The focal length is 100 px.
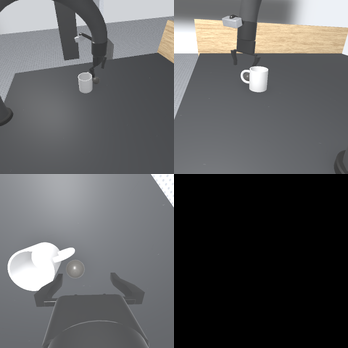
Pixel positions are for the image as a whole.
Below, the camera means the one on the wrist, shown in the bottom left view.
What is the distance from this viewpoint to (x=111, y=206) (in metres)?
0.205

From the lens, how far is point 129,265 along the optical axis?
0.823 ft

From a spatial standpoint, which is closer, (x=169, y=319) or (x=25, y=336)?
(x=25, y=336)

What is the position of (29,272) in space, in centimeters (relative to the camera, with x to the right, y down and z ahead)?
(-11.6, 2.2, 19.1)

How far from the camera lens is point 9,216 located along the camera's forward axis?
18.9cm

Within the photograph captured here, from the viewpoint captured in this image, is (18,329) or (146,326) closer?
(18,329)

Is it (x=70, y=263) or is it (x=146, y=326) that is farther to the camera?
(x=146, y=326)

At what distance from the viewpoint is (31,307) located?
0.853 ft

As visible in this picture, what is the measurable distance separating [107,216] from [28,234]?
0.171 metres

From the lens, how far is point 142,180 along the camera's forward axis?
0.197m

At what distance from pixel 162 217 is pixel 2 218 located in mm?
337

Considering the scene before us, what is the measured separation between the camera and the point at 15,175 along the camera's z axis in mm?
171

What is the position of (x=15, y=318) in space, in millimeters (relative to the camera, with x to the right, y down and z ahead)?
(-202, 161, 265)

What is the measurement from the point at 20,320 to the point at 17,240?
22.8 centimetres

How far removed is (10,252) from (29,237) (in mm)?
57

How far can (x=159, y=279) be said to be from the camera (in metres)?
0.273

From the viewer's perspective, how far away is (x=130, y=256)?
244 mm
